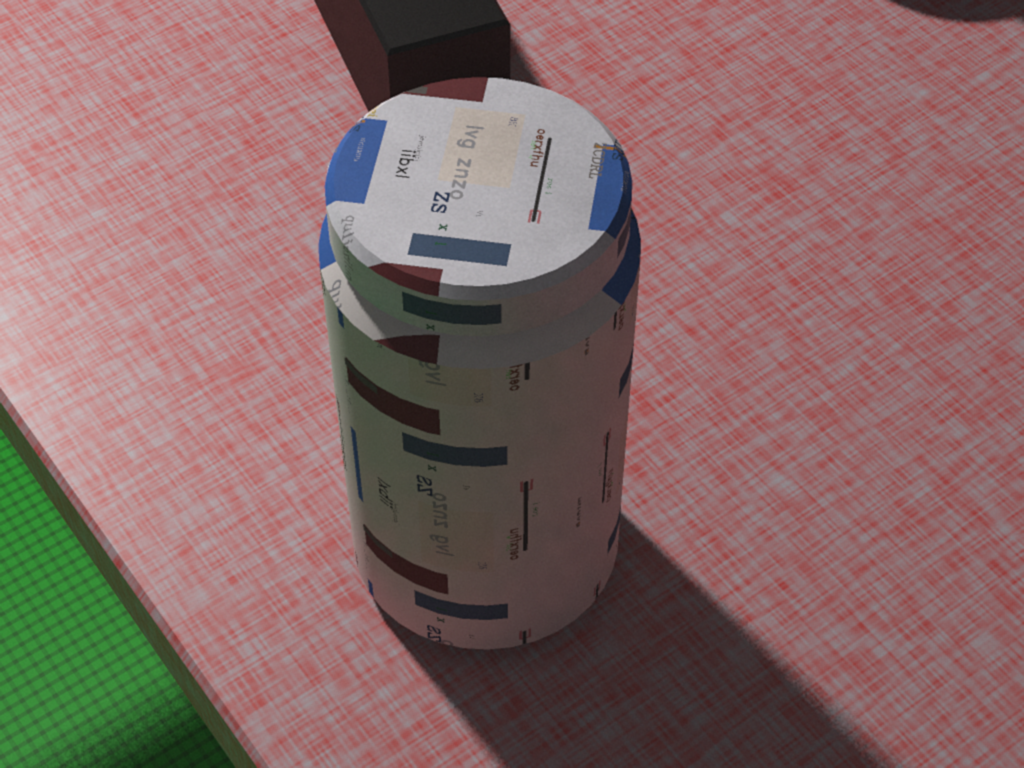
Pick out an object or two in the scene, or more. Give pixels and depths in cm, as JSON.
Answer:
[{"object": "jar", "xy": [481, 354], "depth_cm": 38.1}]

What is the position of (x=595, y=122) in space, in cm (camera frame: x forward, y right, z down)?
(39.6, 1.8, -5.5)

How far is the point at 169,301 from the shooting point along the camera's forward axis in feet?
1.796

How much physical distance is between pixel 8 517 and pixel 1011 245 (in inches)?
35.60

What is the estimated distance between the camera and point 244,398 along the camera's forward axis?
0.526 meters

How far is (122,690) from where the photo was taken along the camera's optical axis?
4.007 ft

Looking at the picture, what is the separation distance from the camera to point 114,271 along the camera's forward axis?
0.555m

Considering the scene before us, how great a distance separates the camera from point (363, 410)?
41.1 cm

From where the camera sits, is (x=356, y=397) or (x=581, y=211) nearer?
(x=581, y=211)

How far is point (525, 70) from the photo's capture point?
0.608 meters

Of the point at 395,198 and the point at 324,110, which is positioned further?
the point at 324,110

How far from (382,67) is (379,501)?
0.170 m

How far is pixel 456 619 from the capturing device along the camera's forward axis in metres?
0.459

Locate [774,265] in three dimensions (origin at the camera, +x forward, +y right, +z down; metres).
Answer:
(0.556, 0.077, -0.035)

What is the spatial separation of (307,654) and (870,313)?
0.192 meters

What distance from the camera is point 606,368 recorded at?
40.2 cm

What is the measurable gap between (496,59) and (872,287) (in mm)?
130

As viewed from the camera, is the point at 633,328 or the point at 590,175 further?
the point at 633,328
